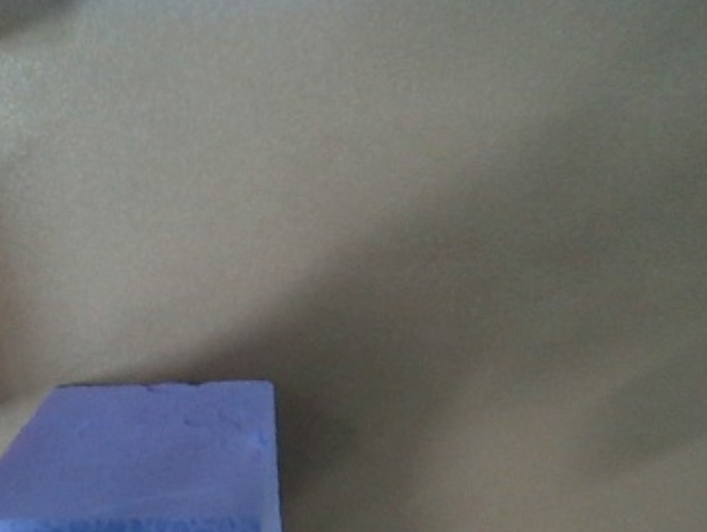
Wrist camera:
> So how far away from us is the surface at (182, 168) in this picture? Report lengths in cm.
17.4 centimeters
> Could you estimate how far the surface at (75, 235) is from the camera? Report lengths in cm.
17.7 centimeters
> The surface at (231, 469) and the surface at (298, 115): which is further from the camera?
The surface at (298, 115)
